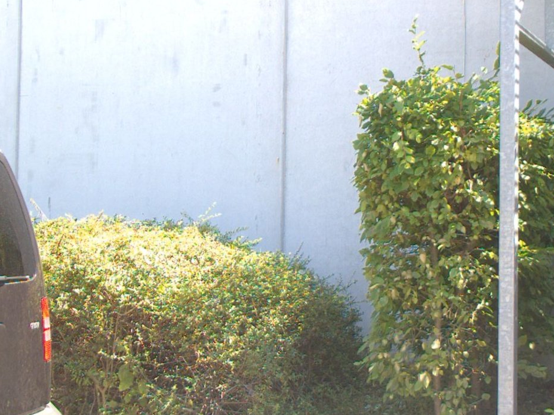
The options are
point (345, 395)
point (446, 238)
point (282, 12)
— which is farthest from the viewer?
point (282, 12)

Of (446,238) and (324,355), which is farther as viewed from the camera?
(324,355)

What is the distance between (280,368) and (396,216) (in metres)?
1.09

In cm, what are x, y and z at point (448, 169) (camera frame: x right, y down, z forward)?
(86, -18, 486)

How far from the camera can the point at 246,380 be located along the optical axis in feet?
17.4

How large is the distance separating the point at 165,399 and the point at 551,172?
2.49 m

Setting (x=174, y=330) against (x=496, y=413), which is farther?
(x=496, y=413)

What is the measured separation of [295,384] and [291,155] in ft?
8.24

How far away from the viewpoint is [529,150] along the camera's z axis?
5267mm

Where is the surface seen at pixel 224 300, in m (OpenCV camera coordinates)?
(-0.30, 0.50, 5.41)

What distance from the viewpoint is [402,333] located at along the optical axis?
5071 mm

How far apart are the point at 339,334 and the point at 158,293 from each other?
1538 mm

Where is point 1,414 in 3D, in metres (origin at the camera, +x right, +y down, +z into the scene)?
(-1.17, 0.84, 4.07)

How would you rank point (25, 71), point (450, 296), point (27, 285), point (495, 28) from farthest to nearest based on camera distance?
point (25, 71)
point (495, 28)
point (450, 296)
point (27, 285)

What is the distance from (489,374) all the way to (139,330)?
1.99 metres

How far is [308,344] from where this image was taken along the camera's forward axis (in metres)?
6.36

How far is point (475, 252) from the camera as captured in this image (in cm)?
528

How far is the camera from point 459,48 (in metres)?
7.18

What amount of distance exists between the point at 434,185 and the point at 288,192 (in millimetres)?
3044

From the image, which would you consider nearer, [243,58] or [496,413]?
[496,413]

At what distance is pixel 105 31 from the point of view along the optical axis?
28.6ft

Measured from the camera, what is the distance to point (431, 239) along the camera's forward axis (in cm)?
519

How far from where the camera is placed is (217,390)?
210 inches
